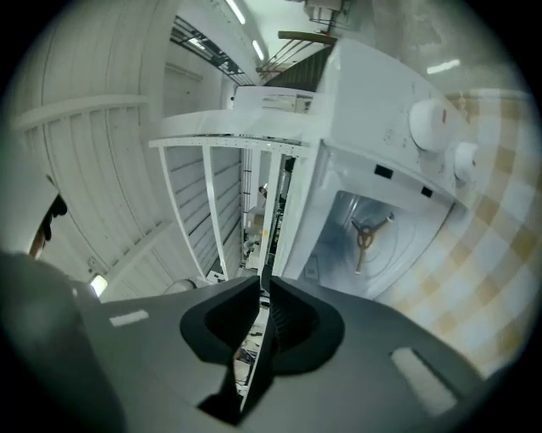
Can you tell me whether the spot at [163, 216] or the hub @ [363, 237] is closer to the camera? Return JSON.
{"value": "hub @ [363, 237]"}

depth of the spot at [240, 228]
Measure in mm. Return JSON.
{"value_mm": 1697}

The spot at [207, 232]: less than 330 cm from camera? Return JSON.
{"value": true}

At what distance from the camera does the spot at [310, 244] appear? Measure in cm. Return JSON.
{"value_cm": 16.9}

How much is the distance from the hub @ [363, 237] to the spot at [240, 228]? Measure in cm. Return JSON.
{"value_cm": 155.0}

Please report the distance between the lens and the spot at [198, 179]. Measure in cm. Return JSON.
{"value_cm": 123.2}

